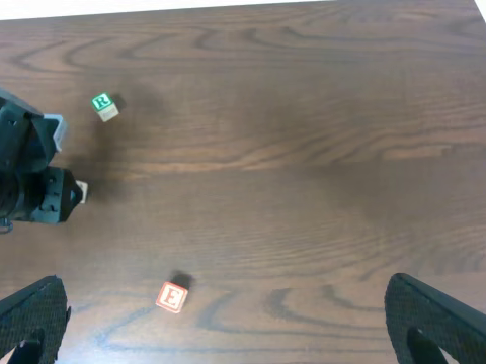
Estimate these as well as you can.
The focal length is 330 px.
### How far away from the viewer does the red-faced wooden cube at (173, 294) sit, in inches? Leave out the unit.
16.5

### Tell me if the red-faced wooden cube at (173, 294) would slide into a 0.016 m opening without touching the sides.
no

